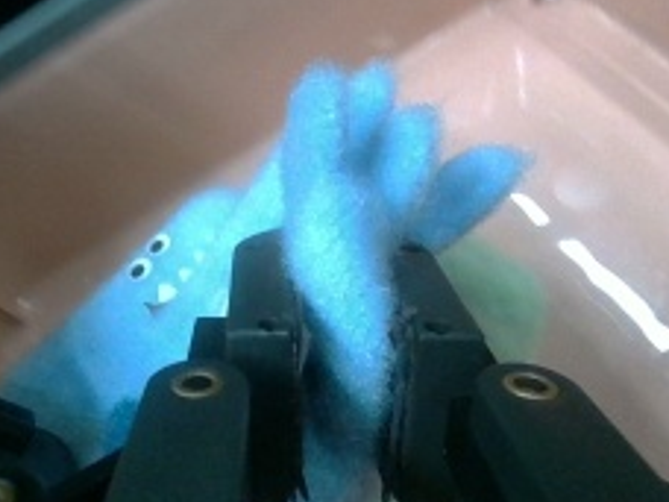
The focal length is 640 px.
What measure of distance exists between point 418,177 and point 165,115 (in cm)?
13.2

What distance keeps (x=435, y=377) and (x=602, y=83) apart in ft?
0.578

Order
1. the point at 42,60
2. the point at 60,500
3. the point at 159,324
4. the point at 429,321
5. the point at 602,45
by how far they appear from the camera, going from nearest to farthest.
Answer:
the point at 60,500 → the point at 429,321 → the point at 159,324 → the point at 42,60 → the point at 602,45

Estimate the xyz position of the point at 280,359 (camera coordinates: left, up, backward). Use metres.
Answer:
(0.007, -0.013, -0.075)

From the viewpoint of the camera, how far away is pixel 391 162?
0.107 meters

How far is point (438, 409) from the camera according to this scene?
0.079m

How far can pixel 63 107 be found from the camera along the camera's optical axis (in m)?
0.192

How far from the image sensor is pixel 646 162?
0.203m

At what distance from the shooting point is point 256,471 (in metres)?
0.077

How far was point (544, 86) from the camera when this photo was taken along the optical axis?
22.6cm

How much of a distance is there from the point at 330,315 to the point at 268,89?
0.156 meters

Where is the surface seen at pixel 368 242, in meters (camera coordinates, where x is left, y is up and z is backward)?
(-0.004, 0.001, -0.091)

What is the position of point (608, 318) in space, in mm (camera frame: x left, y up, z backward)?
(-75, -19, -184)

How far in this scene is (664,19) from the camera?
0.689ft

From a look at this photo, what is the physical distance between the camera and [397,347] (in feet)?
0.268

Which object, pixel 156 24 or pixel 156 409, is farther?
pixel 156 24

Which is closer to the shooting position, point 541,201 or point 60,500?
point 60,500

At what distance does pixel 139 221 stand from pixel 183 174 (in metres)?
0.025

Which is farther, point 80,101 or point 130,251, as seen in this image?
point 130,251

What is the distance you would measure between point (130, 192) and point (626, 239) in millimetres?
162

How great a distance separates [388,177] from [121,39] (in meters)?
0.120

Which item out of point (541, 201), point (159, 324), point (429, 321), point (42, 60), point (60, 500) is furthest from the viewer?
point (541, 201)

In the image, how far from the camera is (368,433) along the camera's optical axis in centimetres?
8.3
